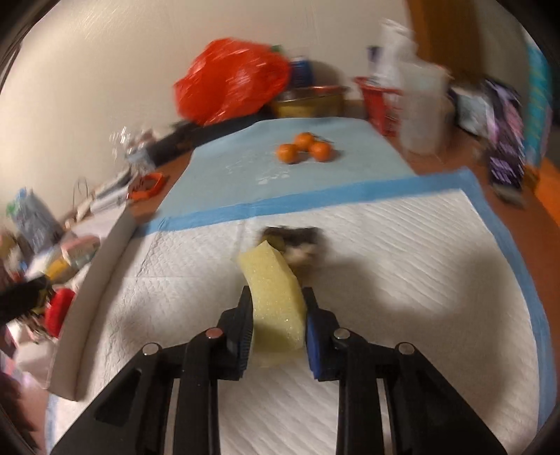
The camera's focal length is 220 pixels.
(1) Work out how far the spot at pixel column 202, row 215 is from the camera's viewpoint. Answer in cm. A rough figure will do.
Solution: approx. 27 cm
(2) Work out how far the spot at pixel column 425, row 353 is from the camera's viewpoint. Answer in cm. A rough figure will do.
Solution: approx. 10 cm
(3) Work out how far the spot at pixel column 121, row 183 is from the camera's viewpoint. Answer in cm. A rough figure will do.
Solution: approx. 35 cm
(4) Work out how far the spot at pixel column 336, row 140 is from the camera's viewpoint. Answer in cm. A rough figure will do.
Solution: approx. 35 cm
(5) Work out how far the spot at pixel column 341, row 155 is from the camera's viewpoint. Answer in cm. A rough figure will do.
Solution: approx. 30 cm
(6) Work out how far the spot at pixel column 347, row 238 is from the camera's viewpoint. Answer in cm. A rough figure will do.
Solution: approx. 19 cm
